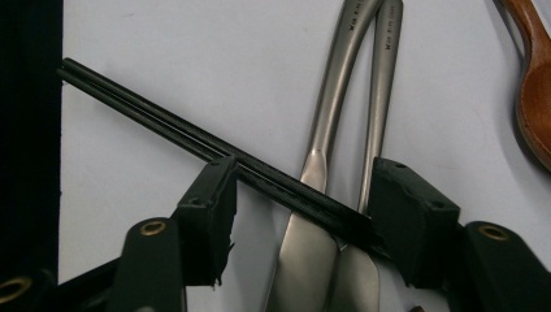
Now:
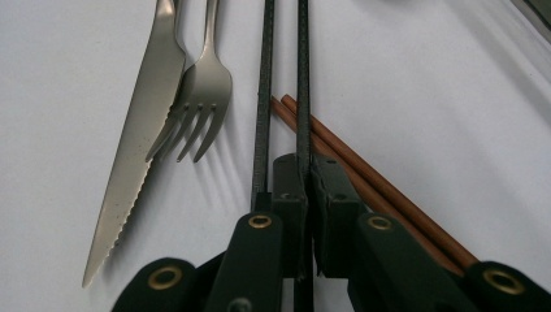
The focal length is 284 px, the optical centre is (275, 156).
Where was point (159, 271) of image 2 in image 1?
on the gripper
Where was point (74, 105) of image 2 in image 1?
hidden
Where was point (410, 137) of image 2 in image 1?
out of view
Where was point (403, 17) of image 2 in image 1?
out of view
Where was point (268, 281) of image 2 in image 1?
on the gripper
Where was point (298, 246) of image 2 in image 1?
out of view
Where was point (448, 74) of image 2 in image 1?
out of view
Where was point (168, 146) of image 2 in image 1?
out of view
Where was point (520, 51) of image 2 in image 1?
out of view
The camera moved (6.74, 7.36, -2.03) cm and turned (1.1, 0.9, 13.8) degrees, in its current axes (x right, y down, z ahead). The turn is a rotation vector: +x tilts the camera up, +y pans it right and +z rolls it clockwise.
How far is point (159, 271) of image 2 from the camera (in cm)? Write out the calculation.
Match in image 1: it moves with the camera, so can't triangulate
Depth by eye: about 5.5 cm
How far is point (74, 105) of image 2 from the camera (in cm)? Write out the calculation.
Match in image 1: hidden, so can't triangulate
Depth by eye: about 12.2 cm
